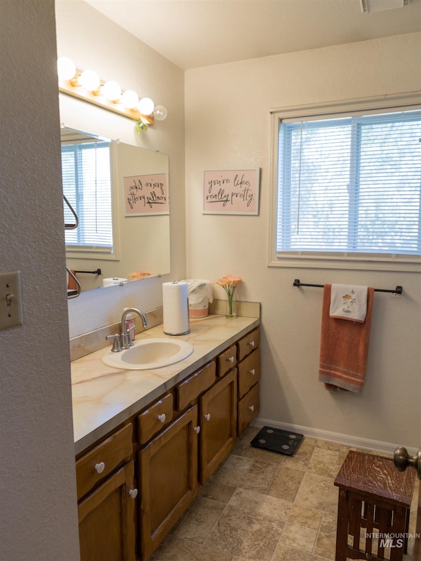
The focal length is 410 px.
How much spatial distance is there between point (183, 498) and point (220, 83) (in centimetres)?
245

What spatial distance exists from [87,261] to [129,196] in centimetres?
50

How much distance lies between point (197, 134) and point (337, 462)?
90.1 inches

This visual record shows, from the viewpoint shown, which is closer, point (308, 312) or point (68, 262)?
point (68, 262)

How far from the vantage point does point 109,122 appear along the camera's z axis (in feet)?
6.85

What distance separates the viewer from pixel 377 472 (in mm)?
1683

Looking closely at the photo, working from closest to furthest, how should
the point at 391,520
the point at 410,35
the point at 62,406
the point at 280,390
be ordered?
the point at 62,406 < the point at 391,520 < the point at 410,35 < the point at 280,390

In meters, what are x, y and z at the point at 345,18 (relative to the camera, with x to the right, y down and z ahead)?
(0.69, -1.34, 2.10)

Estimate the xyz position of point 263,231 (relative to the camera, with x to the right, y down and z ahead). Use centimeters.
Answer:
(35, -33, 270)

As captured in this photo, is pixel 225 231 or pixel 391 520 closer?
pixel 391 520

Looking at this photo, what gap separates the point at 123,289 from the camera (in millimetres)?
2271

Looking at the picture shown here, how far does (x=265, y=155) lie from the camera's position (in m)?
2.64

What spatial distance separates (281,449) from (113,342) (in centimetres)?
131

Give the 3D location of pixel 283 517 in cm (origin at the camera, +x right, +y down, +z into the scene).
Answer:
(36, 116, 200)

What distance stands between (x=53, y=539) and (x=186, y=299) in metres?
1.49

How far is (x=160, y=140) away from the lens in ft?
8.34

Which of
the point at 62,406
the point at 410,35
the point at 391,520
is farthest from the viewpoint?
the point at 410,35

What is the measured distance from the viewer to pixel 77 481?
1.18 m

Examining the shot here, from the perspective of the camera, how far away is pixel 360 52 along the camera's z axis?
2.34 metres

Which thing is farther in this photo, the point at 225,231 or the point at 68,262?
the point at 225,231

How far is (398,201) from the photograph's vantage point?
94.3 inches

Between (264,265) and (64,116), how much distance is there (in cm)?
150

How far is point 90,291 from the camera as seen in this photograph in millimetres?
2012
